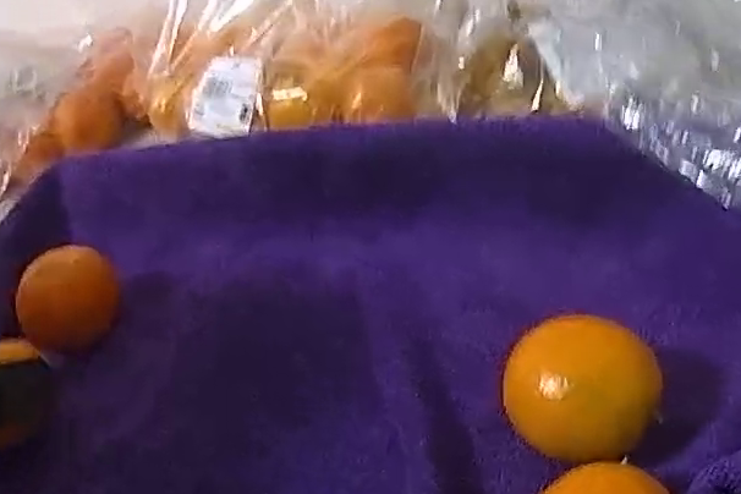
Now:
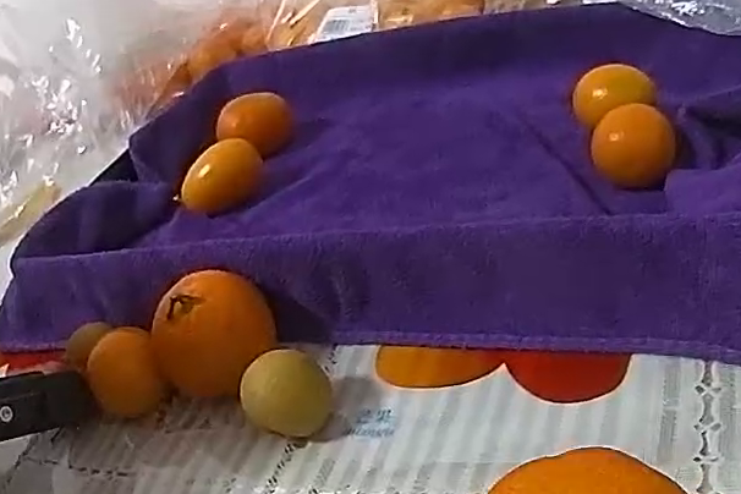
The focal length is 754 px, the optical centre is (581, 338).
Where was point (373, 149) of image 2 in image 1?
[206, 384]
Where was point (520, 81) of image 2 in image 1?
[443, 247]
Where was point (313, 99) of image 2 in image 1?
[158, 233]
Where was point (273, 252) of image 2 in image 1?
out of view
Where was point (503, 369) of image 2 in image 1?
out of view
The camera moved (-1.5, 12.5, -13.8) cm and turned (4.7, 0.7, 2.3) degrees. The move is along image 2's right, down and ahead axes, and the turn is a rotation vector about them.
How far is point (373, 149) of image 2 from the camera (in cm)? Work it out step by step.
Match in image 1: (206, 384)
Lens distortion: too large to triangulate
Estimated depth ≈ 34.1 cm
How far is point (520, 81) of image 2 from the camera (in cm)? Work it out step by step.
Match in image 1: (443, 247)
Lens distortion: too large to triangulate
Estimated depth ≈ 37.4 cm
